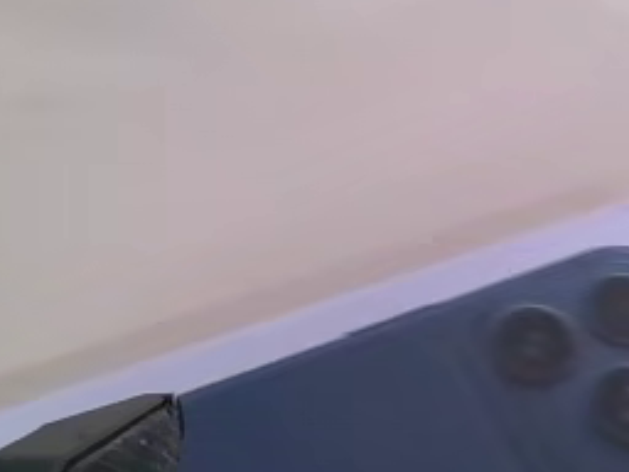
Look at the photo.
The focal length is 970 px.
1. Which object lies further away from the lens, the surface at (143, 456) or the surface at (581, 387)?
surface at (581, 387)
2. whats closer to the camera the surface at (57, 382) or the surface at (492, 414)
surface at (492, 414)
3. How far from the camera would you say the surface at (347, 355) is? In centimeters, please. Leave out the unit.
18.0
4. From the camera's point of view, is the surface at (598, 394) more than 25 cm away? Yes or no?
No.
